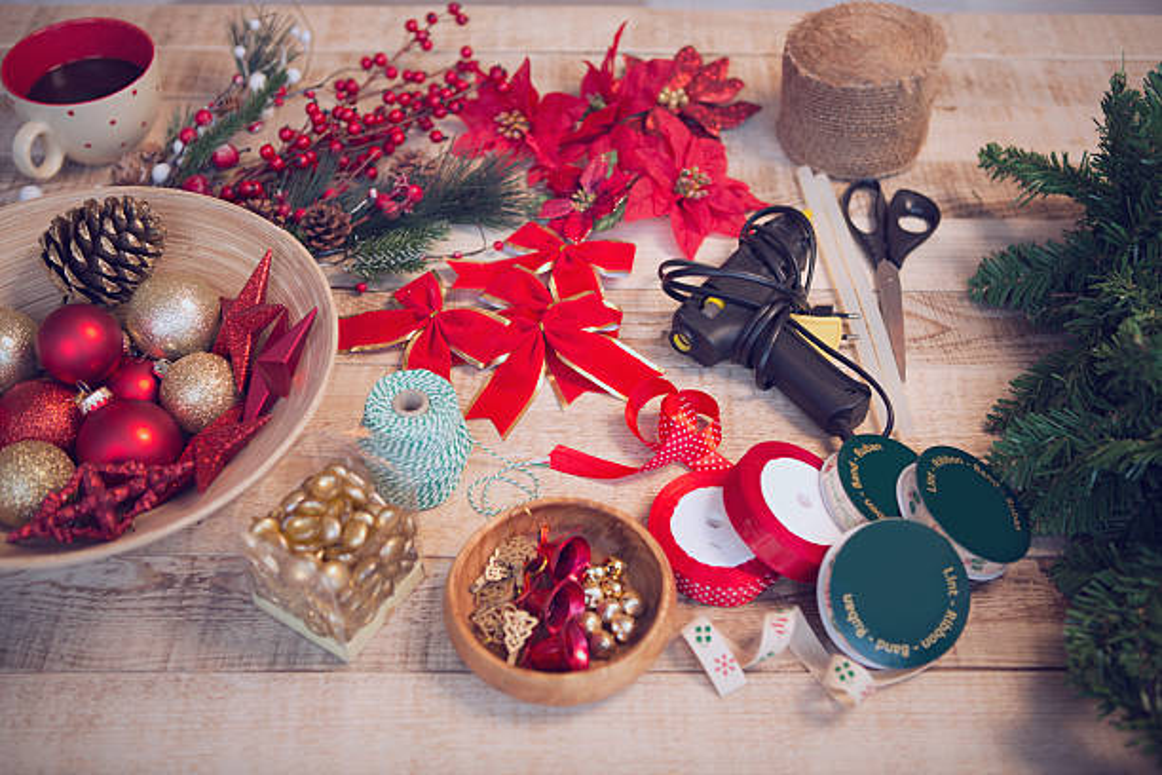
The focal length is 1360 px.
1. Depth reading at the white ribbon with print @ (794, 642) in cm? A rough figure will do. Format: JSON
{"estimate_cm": 67}
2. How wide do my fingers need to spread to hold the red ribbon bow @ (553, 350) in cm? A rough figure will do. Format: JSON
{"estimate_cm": 9}
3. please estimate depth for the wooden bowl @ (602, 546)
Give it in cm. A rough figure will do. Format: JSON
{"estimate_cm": 69}
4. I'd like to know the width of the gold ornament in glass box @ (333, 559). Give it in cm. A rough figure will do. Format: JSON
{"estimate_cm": 9}
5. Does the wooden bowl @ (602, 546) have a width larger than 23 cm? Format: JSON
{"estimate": false}
